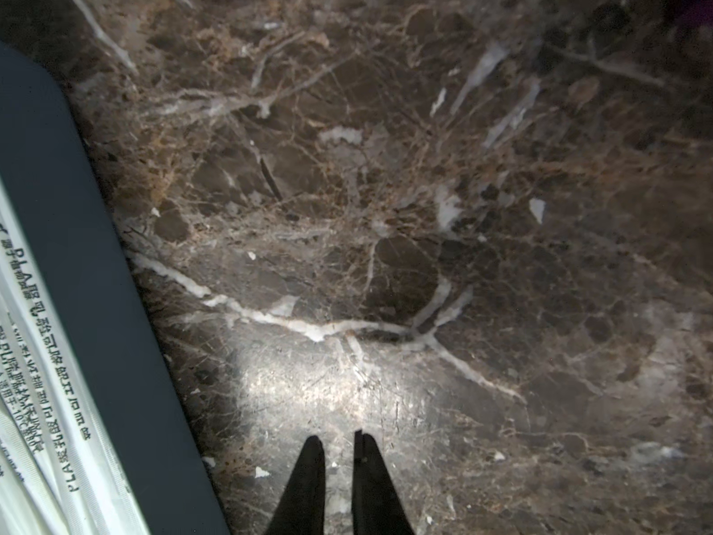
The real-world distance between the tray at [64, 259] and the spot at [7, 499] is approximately 16.4 centimetres.
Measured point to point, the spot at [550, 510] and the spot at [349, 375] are 10.2 centimetres apart.
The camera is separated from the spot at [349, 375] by 13.0 centimetres.
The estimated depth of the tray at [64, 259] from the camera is 9.9 centimetres.
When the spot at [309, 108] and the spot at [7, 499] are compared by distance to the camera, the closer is the spot at [309, 108].
